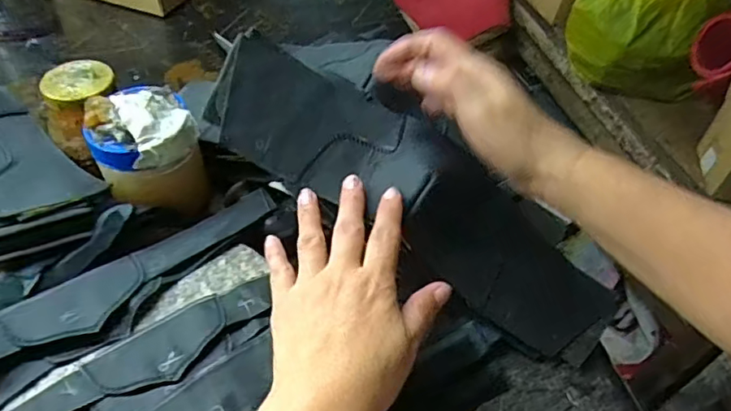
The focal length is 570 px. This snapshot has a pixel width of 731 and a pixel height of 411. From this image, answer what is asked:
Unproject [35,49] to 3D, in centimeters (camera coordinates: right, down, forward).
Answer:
(-37.5, -17.8, 64.4)

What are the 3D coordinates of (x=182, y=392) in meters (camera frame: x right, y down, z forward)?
(-0.112, 0.114, 0.347)

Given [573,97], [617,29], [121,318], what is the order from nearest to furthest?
[121,318], [617,29], [573,97]

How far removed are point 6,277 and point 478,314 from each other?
0.326m

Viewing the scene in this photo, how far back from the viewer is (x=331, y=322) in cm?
31.4

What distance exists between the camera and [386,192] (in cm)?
38.6

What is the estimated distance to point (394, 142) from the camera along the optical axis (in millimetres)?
415

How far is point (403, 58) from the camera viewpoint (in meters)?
0.377

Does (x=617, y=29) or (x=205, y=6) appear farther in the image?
(x=617, y=29)

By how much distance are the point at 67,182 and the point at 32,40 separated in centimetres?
31.9

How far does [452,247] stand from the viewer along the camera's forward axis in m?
0.417

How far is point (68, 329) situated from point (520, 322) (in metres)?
0.302

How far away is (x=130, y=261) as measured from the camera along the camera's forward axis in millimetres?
407

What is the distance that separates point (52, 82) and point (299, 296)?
0.275 metres

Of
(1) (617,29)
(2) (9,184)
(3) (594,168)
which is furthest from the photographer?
(1) (617,29)

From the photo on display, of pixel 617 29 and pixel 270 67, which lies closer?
pixel 270 67

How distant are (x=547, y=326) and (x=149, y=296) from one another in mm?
278

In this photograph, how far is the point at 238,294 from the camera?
15.73 inches

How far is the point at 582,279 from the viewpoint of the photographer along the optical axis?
42.2cm

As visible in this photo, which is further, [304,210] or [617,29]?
[617,29]

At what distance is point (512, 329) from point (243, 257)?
0.665ft

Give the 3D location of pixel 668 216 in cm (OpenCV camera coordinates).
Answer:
(16.4, 0.6, 30.7)

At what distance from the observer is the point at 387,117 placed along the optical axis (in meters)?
0.425
